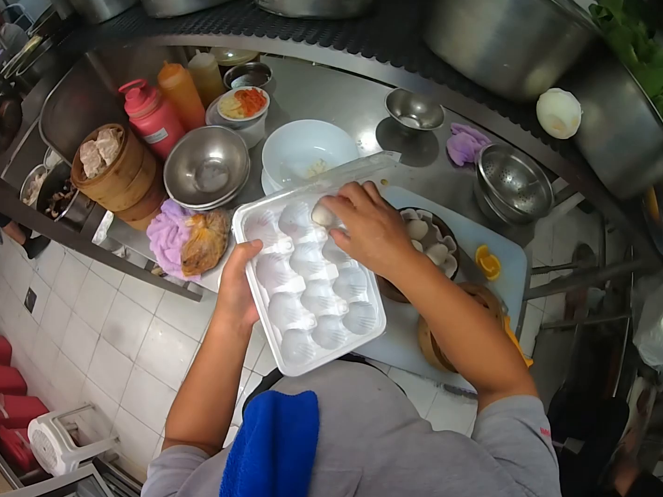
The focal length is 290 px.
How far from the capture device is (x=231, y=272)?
0.309 m

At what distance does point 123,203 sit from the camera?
1.406 ft

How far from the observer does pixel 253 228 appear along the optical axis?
372 mm

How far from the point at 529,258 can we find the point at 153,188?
2.800 ft

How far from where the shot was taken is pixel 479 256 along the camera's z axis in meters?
0.551

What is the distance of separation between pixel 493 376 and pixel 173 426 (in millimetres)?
407

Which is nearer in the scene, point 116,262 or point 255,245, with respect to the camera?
point 255,245

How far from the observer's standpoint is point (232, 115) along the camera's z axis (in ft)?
1.744

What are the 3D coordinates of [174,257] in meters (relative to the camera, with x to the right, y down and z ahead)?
(-0.306, 0.016, 0.503)

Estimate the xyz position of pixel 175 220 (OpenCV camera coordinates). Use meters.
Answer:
(-0.310, -0.059, 0.513)

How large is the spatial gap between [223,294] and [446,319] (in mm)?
260

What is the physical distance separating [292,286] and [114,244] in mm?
850

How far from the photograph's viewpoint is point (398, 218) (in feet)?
1.149

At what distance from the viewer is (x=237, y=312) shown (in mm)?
327

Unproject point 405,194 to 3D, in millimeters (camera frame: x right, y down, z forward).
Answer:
(162, -118, 603)

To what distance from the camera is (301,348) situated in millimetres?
379

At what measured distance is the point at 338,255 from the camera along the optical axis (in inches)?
16.46

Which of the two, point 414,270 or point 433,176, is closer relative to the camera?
point 414,270

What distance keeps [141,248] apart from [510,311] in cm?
81.2

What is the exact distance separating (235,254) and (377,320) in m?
0.222
